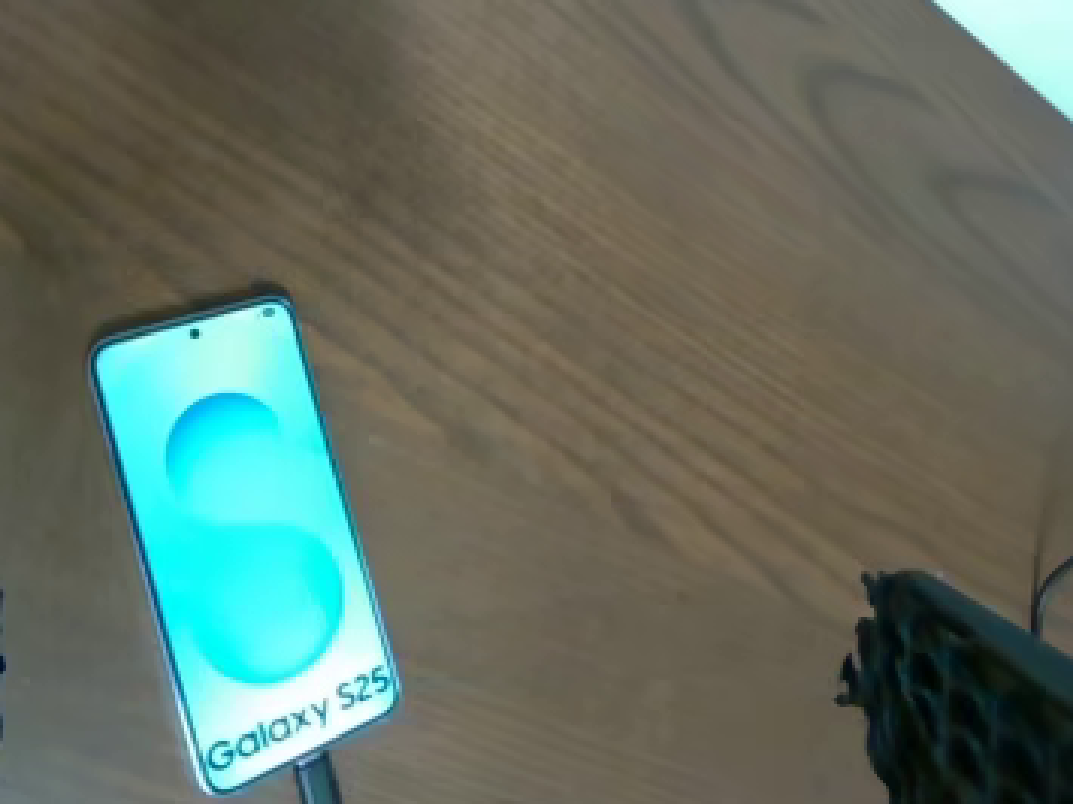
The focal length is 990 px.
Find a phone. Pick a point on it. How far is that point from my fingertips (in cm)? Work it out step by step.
Where the fingertips would meet: pixel (416, 628), depth ≈ 9.5 cm
Phone: pixel (207, 388), depth ≈ 31.6 cm
Ahead = object depth − fingertip depth = 31.6 − 9.5 = 22.1 cm
Right of the fingertips ≈ -6.9 cm
Down from the fingertips ≈ 0.1 cm
Straight-line distance = √(ahead² + right² + down²) = √(22.1² + (-6.9)² + 0.1²) = 23.2 cm
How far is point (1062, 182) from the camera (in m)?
0.59
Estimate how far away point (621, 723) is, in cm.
38.0
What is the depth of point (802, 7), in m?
0.50
